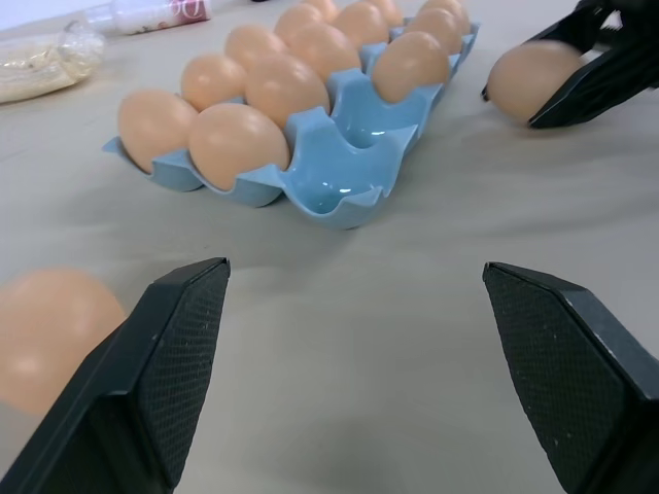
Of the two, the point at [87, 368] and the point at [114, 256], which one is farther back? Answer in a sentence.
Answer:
Comparing how far the point at [87, 368] and the point at [114, 256] are from the camera, the farther is the point at [114, 256].
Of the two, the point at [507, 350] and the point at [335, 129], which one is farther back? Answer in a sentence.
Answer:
Comparing how far the point at [507, 350] and the point at [335, 129] are from the camera, the farther is the point at [335, 129].
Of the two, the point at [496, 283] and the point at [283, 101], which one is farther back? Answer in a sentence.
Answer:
Comparing how far the point at [496, 283] and the point at [283, 101] are from the camera, the farther is the point at [283, 101].
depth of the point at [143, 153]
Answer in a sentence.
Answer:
From the lens, the point at [143, 153] is about 18.6 centimeters away.
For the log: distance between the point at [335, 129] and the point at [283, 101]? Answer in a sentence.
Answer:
distance from the point at [335, 129] to the point at [283, 101] is roughly 2.8 centimeters
